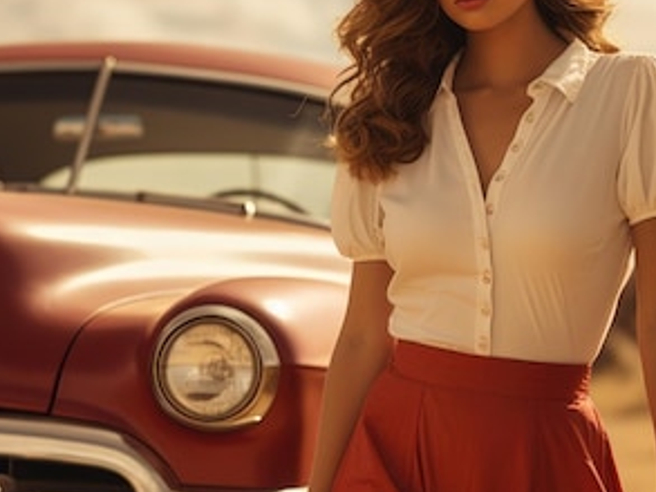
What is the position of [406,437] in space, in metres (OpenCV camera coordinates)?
(0.10, 0.25, 2.55)

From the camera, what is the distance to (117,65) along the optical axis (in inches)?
197

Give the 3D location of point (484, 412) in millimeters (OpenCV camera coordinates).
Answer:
(203, 216, 2508)

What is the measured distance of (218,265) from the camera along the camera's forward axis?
14.0 ft

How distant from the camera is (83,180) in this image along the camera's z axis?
4773mm

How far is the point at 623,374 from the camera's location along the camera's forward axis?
73.9ft

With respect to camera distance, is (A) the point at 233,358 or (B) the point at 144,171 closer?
(A) the point at 233,358

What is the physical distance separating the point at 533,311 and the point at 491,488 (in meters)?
0.24

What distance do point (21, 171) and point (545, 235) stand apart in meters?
2.66

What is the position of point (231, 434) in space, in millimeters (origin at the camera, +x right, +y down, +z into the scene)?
(-180, 354, 3598)

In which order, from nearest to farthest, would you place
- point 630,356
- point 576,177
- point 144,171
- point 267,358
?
point 576,177 → point 267,358 → point 144,171 → point 630,356

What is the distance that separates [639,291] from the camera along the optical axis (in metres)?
2.48

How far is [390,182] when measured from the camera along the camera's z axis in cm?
265

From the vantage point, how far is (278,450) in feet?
11.8

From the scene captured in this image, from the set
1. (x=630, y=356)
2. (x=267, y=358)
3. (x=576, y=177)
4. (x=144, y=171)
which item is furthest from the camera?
(x=630, y=356)

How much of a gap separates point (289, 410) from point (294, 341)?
0.43 feet

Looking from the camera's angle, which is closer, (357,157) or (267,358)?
(357,157)

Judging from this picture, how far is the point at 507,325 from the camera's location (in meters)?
2.52

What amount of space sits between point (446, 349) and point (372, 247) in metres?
0.21

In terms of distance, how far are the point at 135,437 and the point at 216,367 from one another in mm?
200

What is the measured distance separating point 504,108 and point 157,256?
5.65ft

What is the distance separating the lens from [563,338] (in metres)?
2.53
